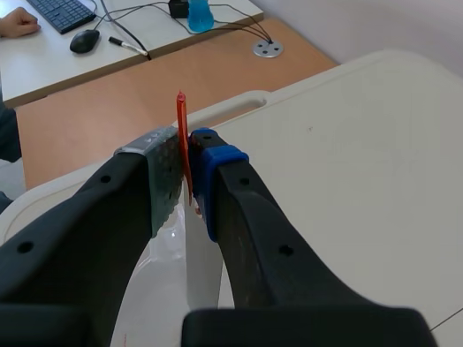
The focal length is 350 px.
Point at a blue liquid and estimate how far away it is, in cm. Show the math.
Position in the image: (201, 19)
Edge pixels: (189, 13), (211, 13)
Size in pixels = 211 - 189 = 22 px
Physical size: about 5.7 cm
Depth = focal length * physical size / size in pixels = 350 * 5.7 / 22 = 90.7 cm
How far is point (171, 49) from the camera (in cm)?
88.3
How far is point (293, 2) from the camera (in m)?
0.848
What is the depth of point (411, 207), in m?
0.303
